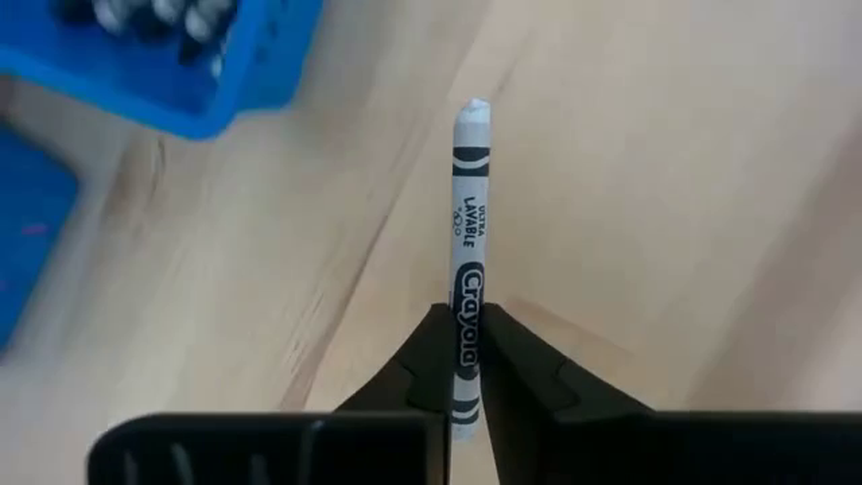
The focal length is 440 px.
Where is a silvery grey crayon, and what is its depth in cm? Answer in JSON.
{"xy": [472, 147], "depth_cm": 9.2}
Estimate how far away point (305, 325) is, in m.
0.145
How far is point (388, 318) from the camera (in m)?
0.142
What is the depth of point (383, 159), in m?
0.136
